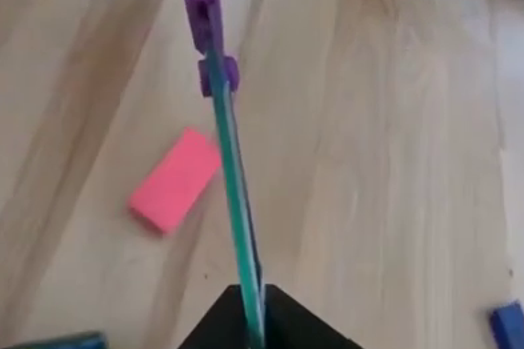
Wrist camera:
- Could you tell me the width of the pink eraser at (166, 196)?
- About 1.9 centimetres.
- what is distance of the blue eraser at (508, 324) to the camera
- I'd say 22.1 centimetres.
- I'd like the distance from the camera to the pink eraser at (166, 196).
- The camera is 16.3 centimetres from the pink eraser at (166, 196).
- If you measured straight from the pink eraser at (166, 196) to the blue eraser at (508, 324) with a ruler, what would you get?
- It's about 19.1 centimetres.
